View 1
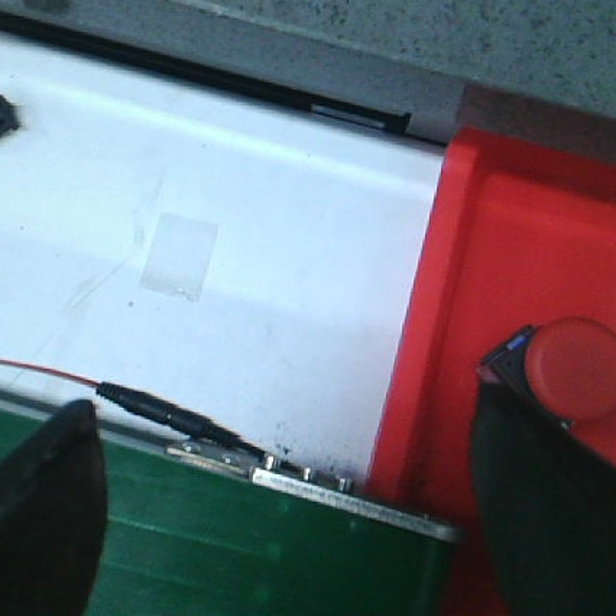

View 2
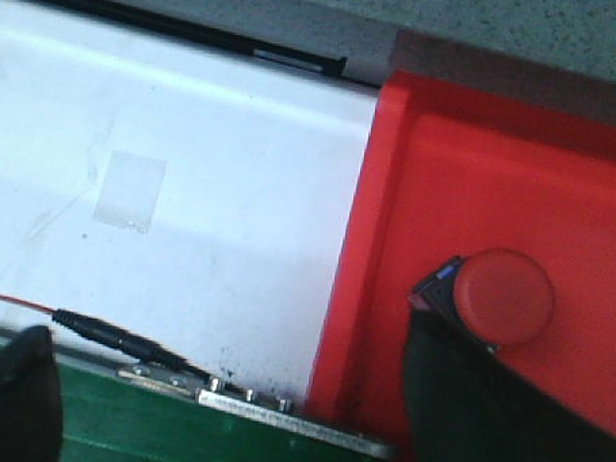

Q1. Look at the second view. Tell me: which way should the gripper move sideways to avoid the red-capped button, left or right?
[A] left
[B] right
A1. A

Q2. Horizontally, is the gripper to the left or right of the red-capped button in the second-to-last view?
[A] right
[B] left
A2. B

